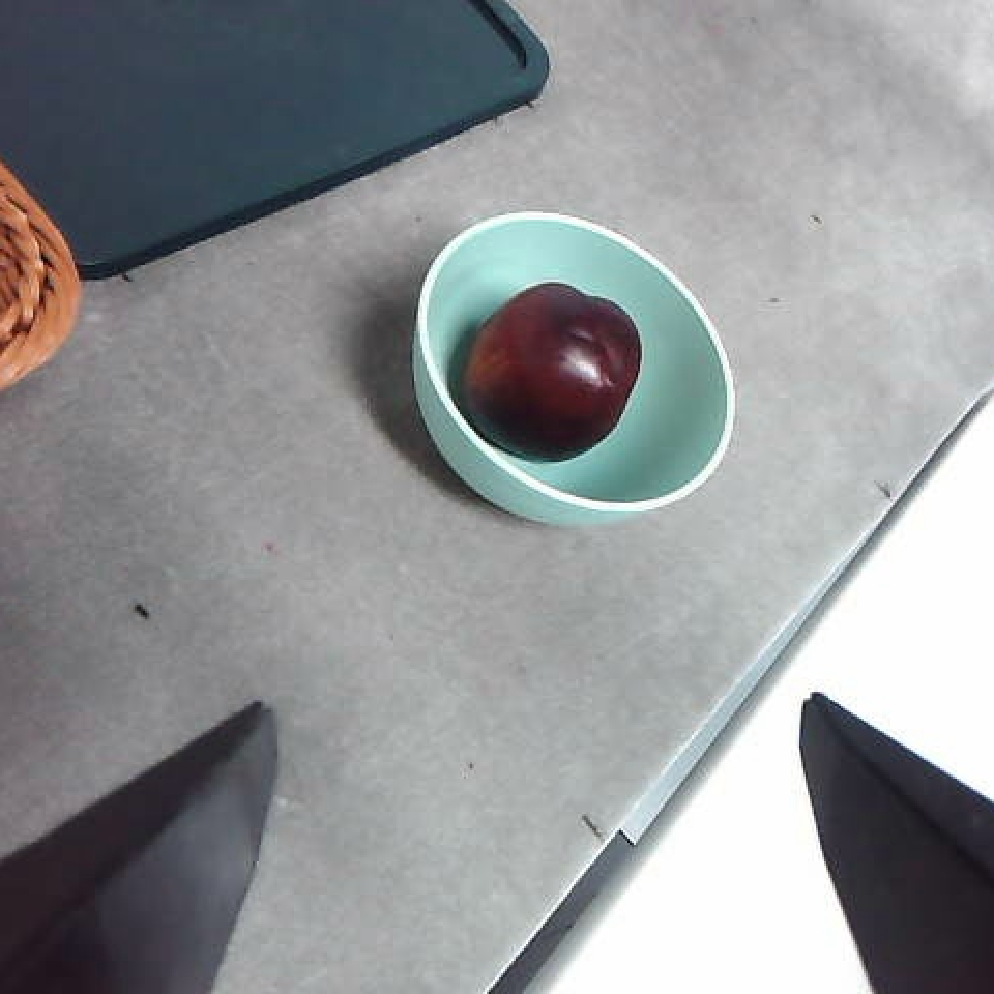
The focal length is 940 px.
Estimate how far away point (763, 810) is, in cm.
34.2
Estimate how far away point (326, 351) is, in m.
0.351
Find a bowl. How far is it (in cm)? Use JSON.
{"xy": [665, 446], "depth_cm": 35.4}
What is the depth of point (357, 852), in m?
0.282
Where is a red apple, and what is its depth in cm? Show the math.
Position in the image: (556, 357)
Edge pixels: (520, 452), (580, 293)
Apparent size = √((580 - 520)² + (452 - 293)²) = 170 px
Physical size ≈ 6.0 cm
Depth = focal length × physical size / apparent size = 940 × 6.0 / 170 = 33.2 cm
